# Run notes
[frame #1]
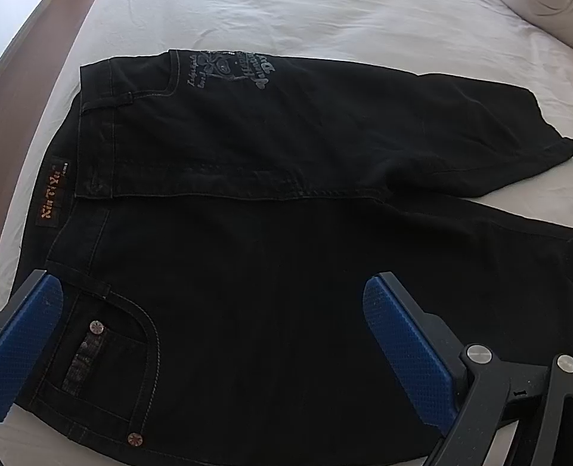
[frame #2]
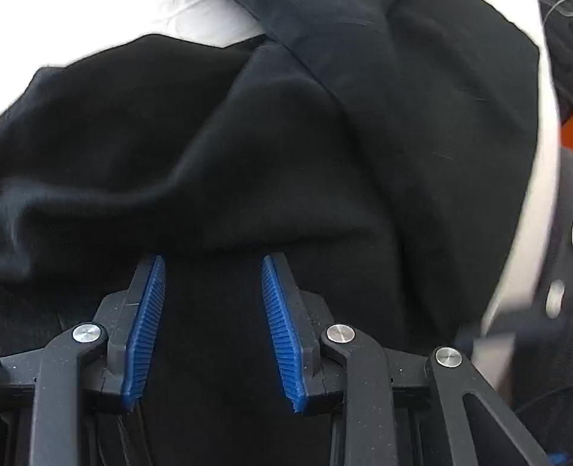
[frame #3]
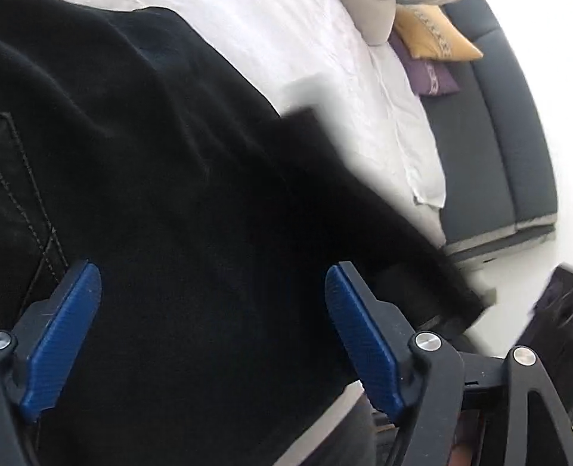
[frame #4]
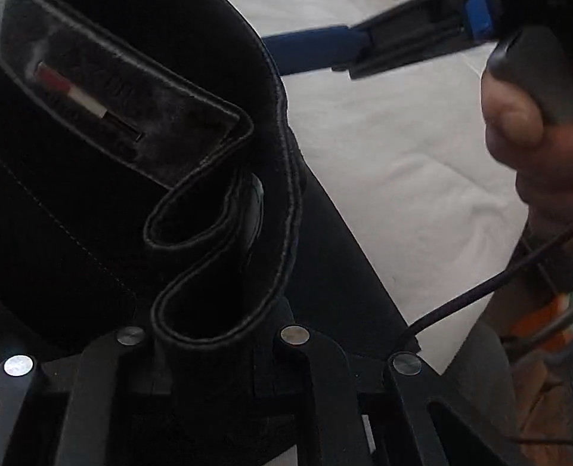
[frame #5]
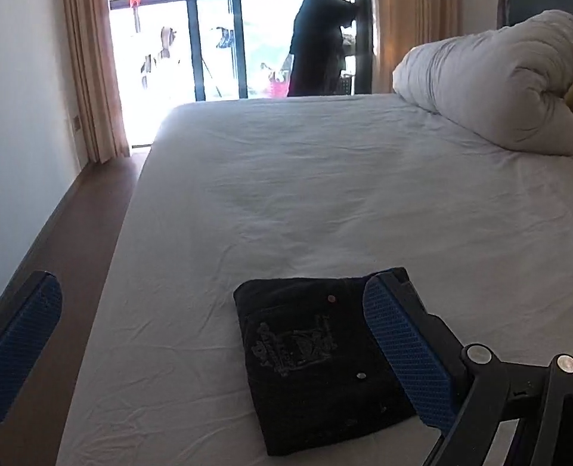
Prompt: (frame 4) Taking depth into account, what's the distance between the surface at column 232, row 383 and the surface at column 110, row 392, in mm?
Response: 26 mm.

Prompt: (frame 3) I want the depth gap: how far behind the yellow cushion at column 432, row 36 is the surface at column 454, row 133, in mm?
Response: 244 mm.

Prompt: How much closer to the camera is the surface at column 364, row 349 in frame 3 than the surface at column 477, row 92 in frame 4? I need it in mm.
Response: 723 mm.

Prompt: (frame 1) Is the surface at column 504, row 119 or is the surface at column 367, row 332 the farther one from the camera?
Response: The surface at column 504, row 119.

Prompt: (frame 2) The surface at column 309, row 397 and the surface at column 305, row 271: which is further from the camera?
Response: The surface at column 305, row 271.

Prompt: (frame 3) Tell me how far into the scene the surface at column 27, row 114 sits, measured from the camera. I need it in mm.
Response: 113 mm.

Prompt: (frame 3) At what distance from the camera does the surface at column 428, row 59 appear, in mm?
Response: 1469 mm.

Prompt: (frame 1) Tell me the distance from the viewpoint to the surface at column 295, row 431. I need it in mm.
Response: 229 mm.

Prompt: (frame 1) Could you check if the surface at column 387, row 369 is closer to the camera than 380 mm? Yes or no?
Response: Yes.

